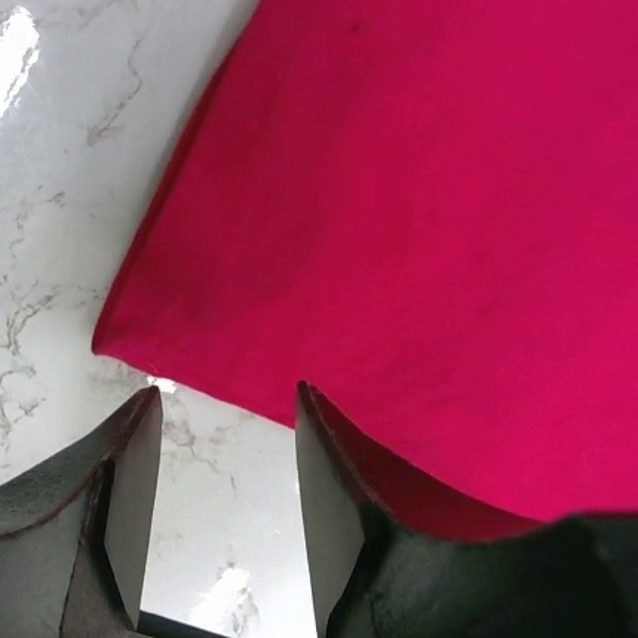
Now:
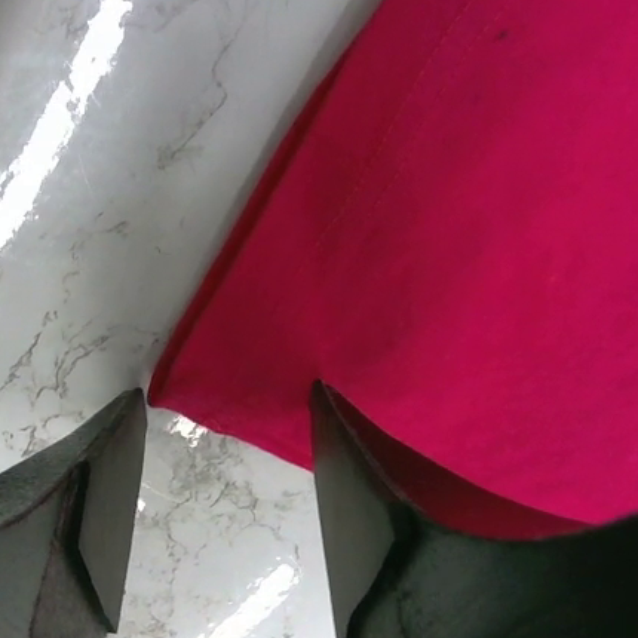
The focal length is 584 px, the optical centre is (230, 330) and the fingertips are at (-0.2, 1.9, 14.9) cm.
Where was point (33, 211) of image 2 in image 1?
out of view
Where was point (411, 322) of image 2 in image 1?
[307, 267]
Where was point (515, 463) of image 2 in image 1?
[404, 385]
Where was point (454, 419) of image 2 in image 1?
[351, 350]
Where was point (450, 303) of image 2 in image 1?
[336, 249]
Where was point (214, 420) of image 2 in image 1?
[151, 364]
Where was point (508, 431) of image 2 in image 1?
[395, 357]
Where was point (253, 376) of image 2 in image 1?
[181, 322]
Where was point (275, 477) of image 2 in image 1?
[208, 413]
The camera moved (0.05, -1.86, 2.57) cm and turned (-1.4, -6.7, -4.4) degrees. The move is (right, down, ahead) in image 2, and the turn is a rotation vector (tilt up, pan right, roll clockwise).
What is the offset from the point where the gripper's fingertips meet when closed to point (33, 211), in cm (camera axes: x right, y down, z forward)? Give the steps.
Same point in image 1: out of view, so can't triangulate
Depth by eye ≈ 13.1 cm
Right of the camera = (x − centre x) × depth / focal length = (33 − 230) × 13.1 / 584 = -4.4 cm
Down from the camera = (y − centre y) × depth / focal length = (211 − 330) × 13.1 / 584 = -2.7 cm
Offset = (right, down, depth) − fingertips = (-4.4, -2.7, 13.1) − (-0.2, 1.9, 14.9) = (-4.2, -4.6, -1.8) cm
Would the fingertips close on that exact spot? no
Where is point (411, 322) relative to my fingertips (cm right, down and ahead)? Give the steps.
Same point in image 1: (307, 267)
Lens distortion: small
With the camera's turn undone = (307, 267) rotated by (1.4, 6.7, 4.4) degrees = (383, 260)
Disparity in y = 260 − 322 = -62 px
Pixels from centre = 260 − 330 = -70 px
Depth = (focal length × move down − pixels from centre × move ahead) / disparity = (584 × (-1.86) − (-70) × 2.57) / (-62) = (-1086.24 − (-179.9)) / (-62) = -906.34 / (-62) = 14.6 cm
Right of the camera = (x − centre x) × depth / focal length = (411 − 230) × 14.6 / 584 = 4.5 cm
Down from the camera = (y − centre y) × depth / focal length = (322 − 330) × 14.6 / 584 = -0.2 cm
Offset = (right, down, depth) − fingertips = (4.5, -0.2, 14.6) − (-0.2, 1.9, 14.9) = (4.7, -2.1, -0.3) cm
Would the fingertips close on that exact spot? maybe
